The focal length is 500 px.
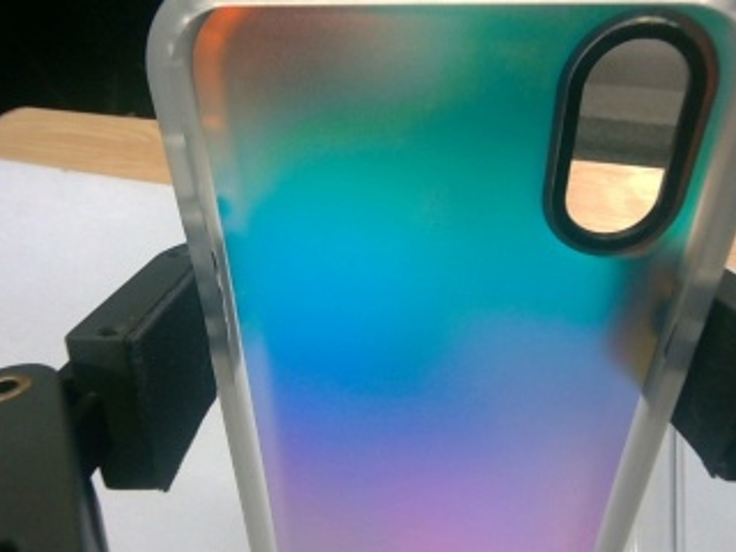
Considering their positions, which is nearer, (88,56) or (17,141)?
(17,141)

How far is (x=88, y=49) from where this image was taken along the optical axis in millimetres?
1335

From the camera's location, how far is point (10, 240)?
0.400 metres

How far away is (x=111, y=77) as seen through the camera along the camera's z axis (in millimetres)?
1403

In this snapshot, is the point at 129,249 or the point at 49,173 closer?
the point at 129,249

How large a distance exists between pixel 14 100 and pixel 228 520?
4.713 ft

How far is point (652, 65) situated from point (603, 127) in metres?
0.212

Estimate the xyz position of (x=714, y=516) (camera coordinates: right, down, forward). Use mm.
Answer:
(140, 97, 196)

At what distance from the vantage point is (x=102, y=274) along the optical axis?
35.5 centimetres

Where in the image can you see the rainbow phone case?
(440, 300)

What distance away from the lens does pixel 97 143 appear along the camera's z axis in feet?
1.660

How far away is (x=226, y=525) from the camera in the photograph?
233mm

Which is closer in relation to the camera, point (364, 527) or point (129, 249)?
point (364, 527)

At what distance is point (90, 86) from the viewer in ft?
4.542

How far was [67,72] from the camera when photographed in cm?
133.6

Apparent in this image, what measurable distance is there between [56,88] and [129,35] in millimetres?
238

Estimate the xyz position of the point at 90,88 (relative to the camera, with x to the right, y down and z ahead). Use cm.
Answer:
(-75.8, -51.4, 138.9)

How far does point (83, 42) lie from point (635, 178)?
1452 millimetres
